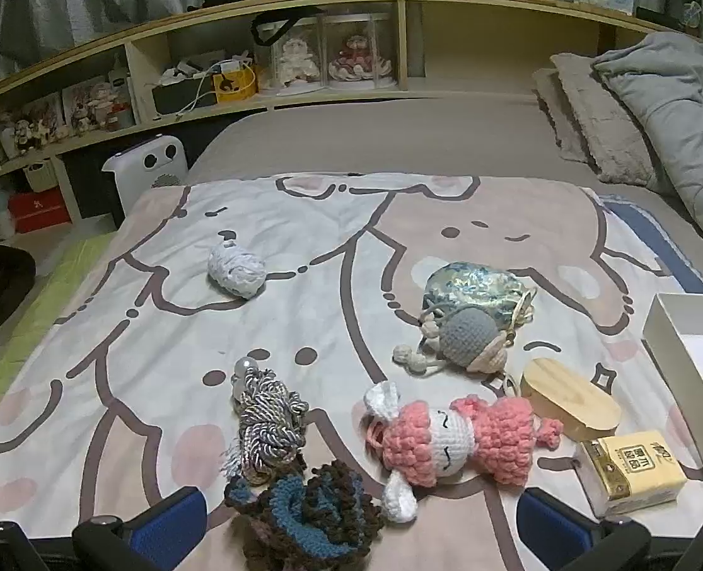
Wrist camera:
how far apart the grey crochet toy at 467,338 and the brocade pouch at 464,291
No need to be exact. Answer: ~8 cm
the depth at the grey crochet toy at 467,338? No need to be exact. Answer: Roughly 37 cm from the viewpoint.
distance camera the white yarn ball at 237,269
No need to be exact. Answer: Somewhere near 47 cm.
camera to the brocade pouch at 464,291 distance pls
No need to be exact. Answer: Around 43 cm.
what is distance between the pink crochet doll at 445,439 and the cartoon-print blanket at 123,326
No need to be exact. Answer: The distance is about 34 cm.
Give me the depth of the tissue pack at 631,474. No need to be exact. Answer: It's 26 cm away.
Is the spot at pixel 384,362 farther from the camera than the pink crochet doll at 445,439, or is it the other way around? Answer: The spot at pixel 384,362 is further.
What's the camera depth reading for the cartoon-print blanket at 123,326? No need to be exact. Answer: It's 44 cm away.
